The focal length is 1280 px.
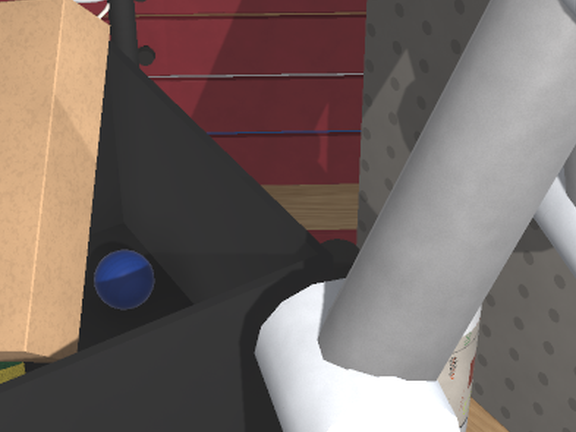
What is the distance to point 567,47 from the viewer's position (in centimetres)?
54.2

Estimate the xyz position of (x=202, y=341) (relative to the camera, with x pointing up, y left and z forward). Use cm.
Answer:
(-7.2, 4.9, 74.2)

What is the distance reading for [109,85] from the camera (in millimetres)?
978

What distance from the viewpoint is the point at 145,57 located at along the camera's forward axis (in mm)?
1775

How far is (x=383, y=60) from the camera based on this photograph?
1.32 m

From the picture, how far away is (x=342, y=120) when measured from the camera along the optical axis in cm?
188.3

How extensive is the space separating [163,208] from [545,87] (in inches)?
18.40

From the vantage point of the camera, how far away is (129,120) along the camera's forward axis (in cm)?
96.8

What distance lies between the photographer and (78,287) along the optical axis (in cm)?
74.6

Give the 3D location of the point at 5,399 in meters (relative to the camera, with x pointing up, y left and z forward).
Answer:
(-0.096, 0.148, 0.680)

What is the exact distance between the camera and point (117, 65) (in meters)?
0.95
